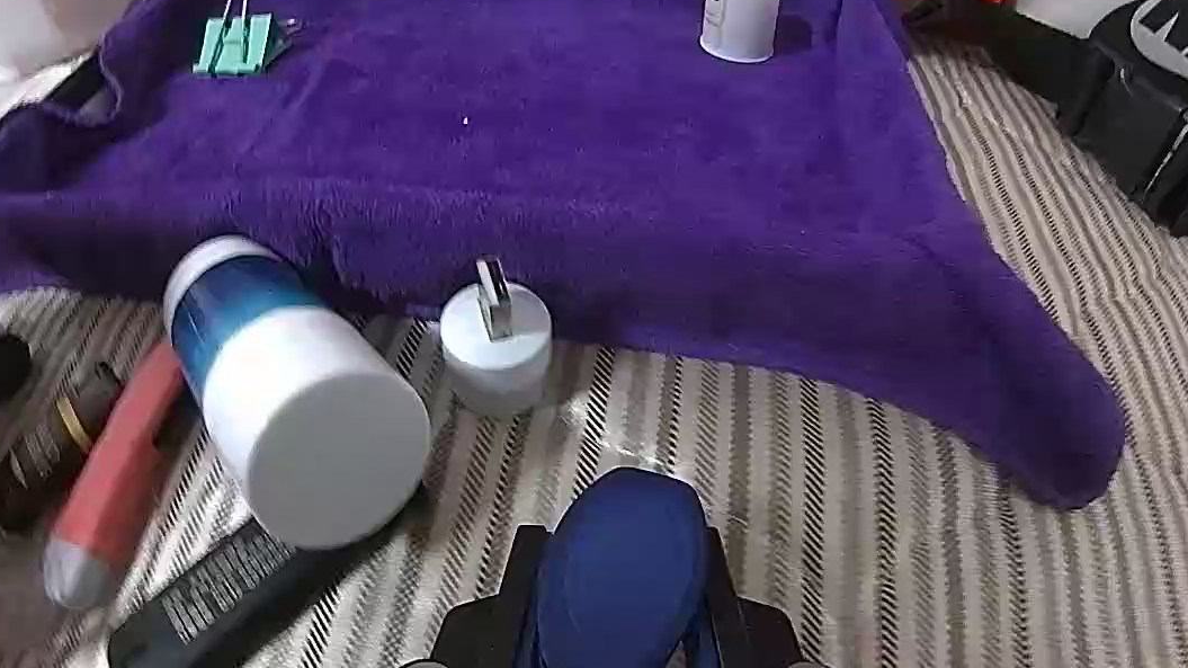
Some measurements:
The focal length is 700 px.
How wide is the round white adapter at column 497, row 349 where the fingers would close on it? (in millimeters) I'd say 27mm.
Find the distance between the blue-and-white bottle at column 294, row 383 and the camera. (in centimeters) It's 10cm away.
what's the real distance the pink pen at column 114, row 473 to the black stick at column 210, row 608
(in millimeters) It comes to 47mm.
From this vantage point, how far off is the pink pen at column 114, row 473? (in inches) Maybe 5in.
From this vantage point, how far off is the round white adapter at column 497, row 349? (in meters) Around 0.14m.
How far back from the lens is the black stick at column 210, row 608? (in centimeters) Approximately 11cm.
